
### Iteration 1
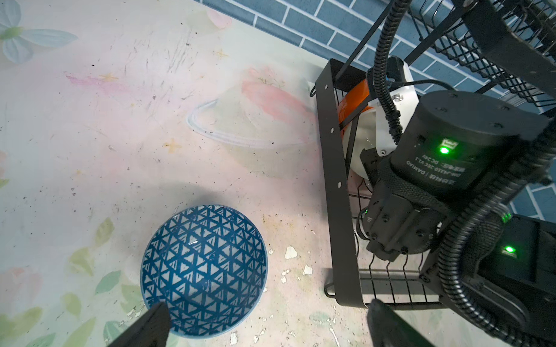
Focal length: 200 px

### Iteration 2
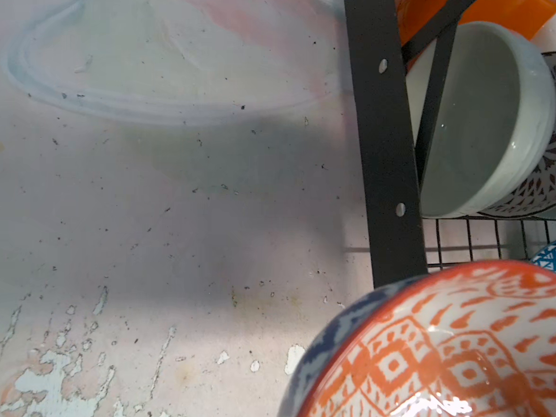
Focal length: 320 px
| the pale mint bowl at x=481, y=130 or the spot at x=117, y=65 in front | the pale mint bowl at x=481, y=130 |
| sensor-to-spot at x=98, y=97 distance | 21.7 centimetres |
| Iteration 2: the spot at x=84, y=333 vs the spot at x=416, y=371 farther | the spot at x=84, y=333 |
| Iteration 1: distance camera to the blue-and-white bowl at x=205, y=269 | 22.6 centimetres |
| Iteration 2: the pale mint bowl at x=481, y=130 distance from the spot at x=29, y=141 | 26.8 centimetres |
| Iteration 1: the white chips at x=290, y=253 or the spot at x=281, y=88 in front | the white chips at x=290, y=253 |
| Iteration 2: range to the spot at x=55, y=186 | 19.5 centimetres |
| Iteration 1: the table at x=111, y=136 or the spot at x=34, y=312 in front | the spot at x=34, y=312 |
